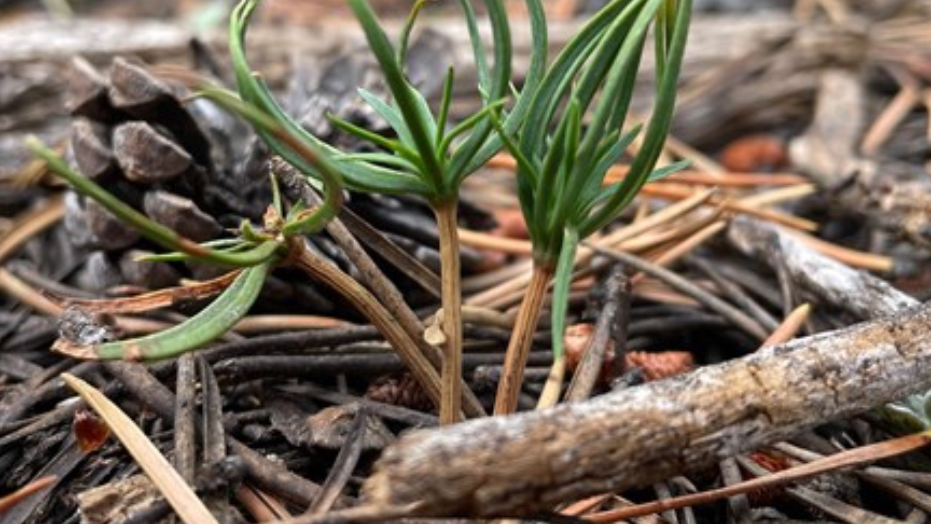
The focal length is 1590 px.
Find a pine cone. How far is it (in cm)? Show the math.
Location: (210, 171)
Edges: (72, 154), (429, 214)
Size in pixels = √((429 - 72)² + (214 - 154)²) = 362 px
Physical size ≈ 4.6 cm
Distance = focal length · physical size / size in pixels = 1590 · 4.6 / 362 = 20.2 cm
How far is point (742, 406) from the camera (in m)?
0.158
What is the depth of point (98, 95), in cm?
20.3
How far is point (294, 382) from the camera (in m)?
0.187
